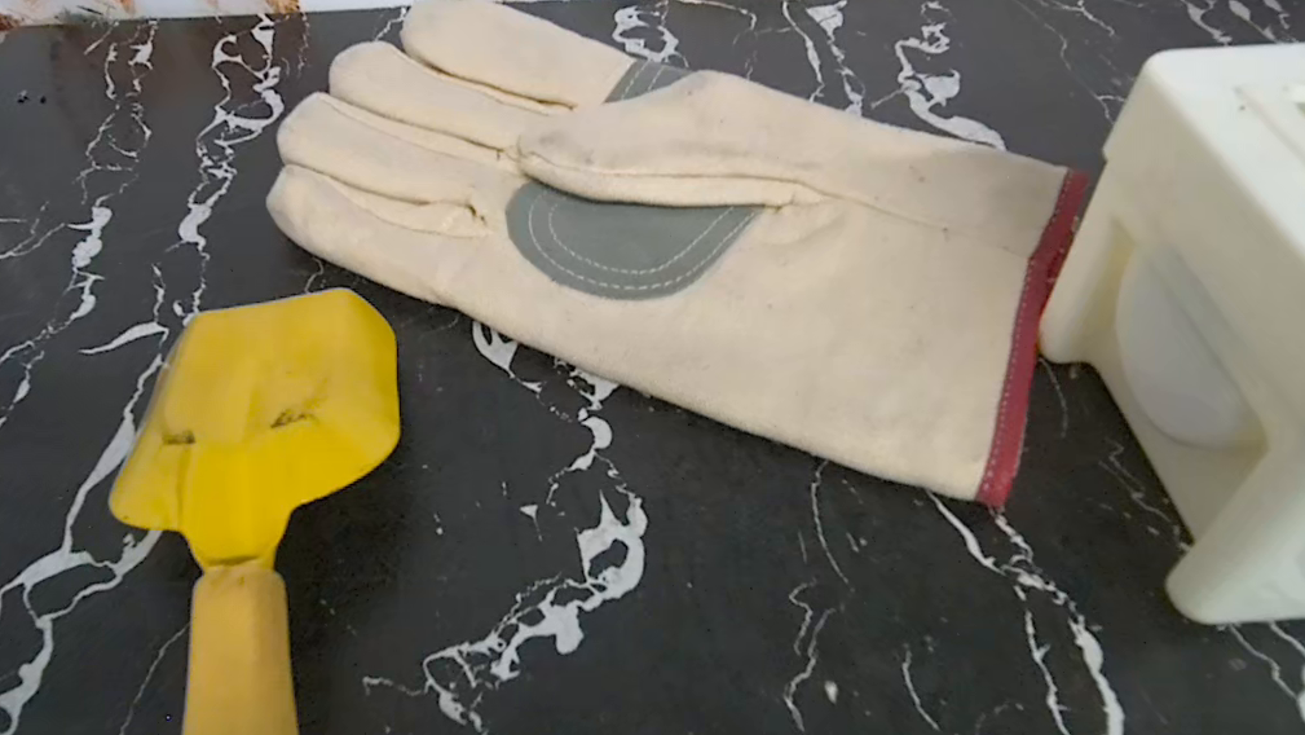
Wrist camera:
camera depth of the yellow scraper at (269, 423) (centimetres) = 19
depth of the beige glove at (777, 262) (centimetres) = 25
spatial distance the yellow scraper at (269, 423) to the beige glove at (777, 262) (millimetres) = 147
